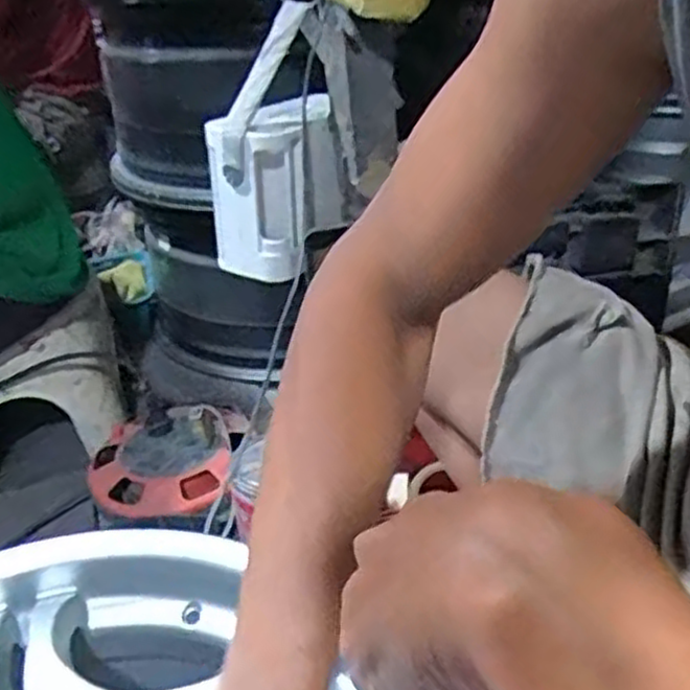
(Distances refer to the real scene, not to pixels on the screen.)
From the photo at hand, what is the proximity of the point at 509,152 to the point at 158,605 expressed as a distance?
433 mm

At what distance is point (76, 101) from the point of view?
57.63 inches

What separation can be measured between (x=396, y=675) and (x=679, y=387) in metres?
0.350

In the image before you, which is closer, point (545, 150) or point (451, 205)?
point (545, 150)

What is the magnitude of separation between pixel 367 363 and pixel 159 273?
879mm

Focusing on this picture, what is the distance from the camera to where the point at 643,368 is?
50.9 centimetres

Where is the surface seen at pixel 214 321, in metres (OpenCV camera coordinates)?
(-0.187, -0.034, 1.120)

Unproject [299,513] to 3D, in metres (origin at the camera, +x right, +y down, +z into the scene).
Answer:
(-0.022, 0.083, 0.381)

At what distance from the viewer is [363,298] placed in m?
0.391

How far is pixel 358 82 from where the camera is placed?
732 mm

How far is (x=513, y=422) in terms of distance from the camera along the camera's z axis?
534 millimetres

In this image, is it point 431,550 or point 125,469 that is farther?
point 125,469

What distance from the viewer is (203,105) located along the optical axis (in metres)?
1.019

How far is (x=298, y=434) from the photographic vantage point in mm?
387

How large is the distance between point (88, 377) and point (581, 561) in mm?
862

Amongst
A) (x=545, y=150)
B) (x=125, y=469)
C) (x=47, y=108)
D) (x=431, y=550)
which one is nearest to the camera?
(x=431, y=550)

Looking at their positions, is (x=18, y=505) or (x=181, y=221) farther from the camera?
(x=181, y=221)

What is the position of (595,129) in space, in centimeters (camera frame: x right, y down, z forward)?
(9.8, -8.5, 30.4)

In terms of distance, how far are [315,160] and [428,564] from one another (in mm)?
625

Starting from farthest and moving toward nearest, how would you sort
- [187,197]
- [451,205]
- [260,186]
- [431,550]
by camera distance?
[187,197]
[260,186]
[451,205]
[431,550]

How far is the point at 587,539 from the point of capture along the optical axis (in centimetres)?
18.0

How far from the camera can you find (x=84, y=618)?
1.889ft
